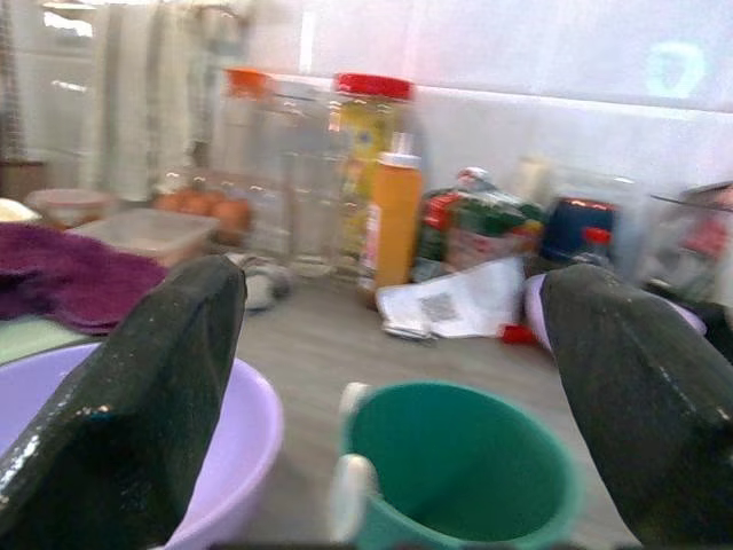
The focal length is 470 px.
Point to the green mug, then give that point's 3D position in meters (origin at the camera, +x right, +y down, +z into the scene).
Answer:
(458,470), at (0.042, 0.094, 0.217)

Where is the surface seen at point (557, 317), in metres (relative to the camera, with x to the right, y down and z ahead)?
(0.038, 0.010, 0.094)

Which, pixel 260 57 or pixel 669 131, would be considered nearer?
pixel 669 131

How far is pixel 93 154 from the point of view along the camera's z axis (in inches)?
36.40

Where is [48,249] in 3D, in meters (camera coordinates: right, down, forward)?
(-0.262, -0.016, 0.379)

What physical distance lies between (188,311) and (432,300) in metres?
0.430

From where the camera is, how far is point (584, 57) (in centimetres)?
53.7

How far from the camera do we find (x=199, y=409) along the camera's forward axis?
0.239 feet

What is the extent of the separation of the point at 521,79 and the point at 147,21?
64.1cm

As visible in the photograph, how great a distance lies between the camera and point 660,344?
6.5 cm

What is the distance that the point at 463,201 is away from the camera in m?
0.498

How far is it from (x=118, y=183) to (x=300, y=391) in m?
0.833

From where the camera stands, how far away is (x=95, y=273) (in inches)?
15.39

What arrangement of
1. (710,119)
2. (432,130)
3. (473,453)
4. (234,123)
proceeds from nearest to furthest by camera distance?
(473,453) < (710,119) < (432,130) < (234,123)

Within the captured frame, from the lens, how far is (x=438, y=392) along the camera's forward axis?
0.689ft

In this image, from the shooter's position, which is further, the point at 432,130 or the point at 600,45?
the point at 432,130

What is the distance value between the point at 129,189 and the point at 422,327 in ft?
2.530

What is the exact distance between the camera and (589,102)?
54.4 centimetres
